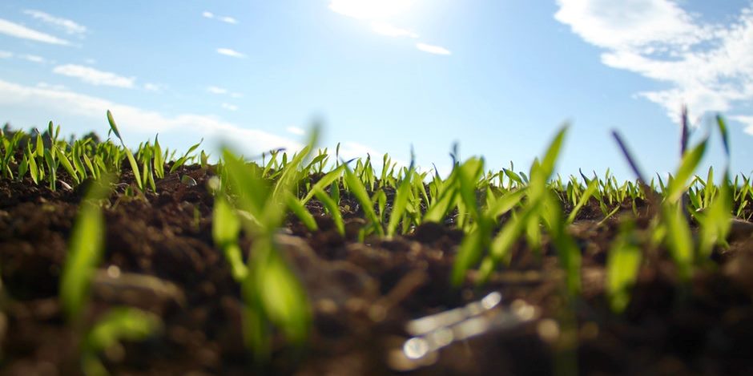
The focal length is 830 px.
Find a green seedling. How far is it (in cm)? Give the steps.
Pixel: (623, 266)
Opposite edges: (616, 312), (630, 220)
Apparent span = √((630 - 616)² + (312 - 220)²) = 93 px
Physical span ≈ 3.8 cm
Distance = focal length · physical span / apparent span = 830 · 3.8 / 93 = 33.9 cm
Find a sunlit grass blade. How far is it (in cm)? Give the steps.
Pixel: (82, 252)
Opposite edges: (68, 320), (102, 180)
Apparent span = √((102 - 68)² + (320 - 180)²) = 144 px
Physical span ≈ 5.3 cm
Distance = focal length · physical span / apparent span = 830 · 5.3 / 144 = 30.5 cm
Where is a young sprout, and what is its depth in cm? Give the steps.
Pixel: (126, 151)
Opposite edges: (107, 110), (143, 188)
Apparent span = √((143 - 107)² + (188 - 110)²) = 86 px
Physical span ≈ 7.4 cm
Distance = focal length · physical span / apparent span = 830 · 7.4 / 86 = 71.4 cm
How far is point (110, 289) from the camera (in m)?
0.34
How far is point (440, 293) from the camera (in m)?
0.39
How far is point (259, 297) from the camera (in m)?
0.31
